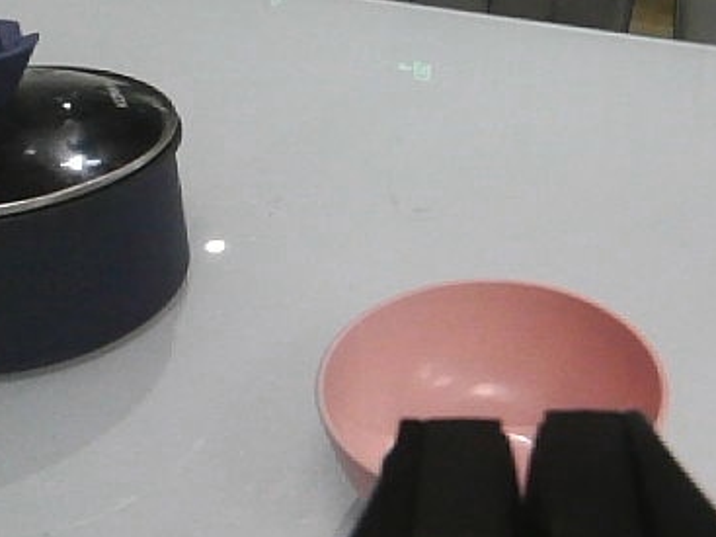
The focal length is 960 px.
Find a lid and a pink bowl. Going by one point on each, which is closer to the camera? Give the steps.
Lid: at (79, 129), depth ≈ 46.7 cm
Pink bowl: at (502, 350), depth ≈ 42.5 cm
Depths: 42.5 < 46.7
Closer to the camera: pink bowl
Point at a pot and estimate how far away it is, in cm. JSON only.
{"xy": [34, 239], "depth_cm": 41.2}
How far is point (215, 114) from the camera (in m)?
0.714
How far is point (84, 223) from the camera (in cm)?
42.3
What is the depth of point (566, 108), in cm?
74.9
